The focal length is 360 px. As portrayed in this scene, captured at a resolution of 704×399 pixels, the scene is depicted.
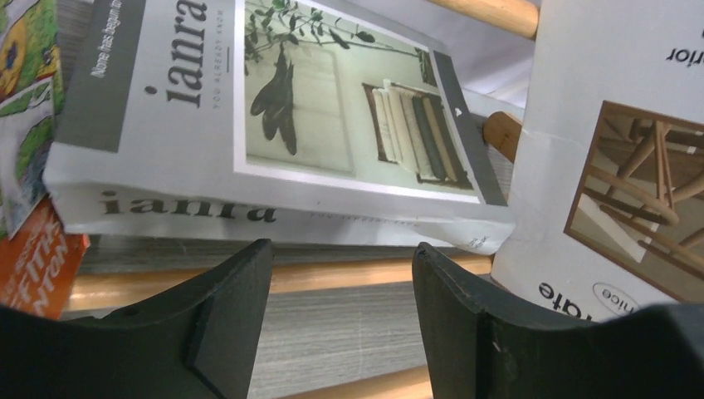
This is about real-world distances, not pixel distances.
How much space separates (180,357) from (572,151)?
0.617 feet

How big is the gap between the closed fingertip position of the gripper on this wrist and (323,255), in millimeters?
94

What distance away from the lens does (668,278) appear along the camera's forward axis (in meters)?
0.157

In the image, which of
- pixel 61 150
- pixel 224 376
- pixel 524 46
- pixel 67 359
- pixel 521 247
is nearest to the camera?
pixel 67 359

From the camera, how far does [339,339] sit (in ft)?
0.804

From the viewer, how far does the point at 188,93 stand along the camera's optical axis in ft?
0.504

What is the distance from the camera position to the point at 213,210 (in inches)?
5.81

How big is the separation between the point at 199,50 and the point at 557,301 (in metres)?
0.240

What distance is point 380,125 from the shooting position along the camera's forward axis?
0.208m

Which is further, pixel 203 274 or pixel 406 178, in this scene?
pixel 406 178

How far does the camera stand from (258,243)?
138mm

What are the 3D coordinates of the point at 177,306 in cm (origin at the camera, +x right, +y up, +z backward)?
(-3.8, -2.3, -7.9)

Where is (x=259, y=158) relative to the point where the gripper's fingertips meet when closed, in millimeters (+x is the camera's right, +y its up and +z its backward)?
(-36, 38, -9)

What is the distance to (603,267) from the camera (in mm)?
183

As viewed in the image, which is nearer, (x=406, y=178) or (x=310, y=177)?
(x=310, y=177)

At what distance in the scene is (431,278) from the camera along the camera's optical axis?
0.382 ft

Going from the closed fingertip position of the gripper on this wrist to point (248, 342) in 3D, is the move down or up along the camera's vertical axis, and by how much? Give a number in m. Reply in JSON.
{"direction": "down", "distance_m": 0.027}

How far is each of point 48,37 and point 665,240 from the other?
0.793 feet

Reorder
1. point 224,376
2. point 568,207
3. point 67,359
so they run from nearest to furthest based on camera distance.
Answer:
point 67,359, point 224,376, point 568,207

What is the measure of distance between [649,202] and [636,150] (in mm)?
24

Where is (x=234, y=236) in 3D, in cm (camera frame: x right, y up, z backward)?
(-5.3, -1.5, -16.9)

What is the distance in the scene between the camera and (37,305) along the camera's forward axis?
4.65 inches

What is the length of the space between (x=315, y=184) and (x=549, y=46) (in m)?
0.128

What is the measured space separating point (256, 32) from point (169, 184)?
0.343 feet

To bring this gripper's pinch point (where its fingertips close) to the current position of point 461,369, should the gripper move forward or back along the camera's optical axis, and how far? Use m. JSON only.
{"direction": "back", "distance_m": 0.062}

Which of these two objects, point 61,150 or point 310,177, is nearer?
point 61,150

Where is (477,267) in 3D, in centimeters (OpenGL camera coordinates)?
(9.2, -4.5, -25.5)
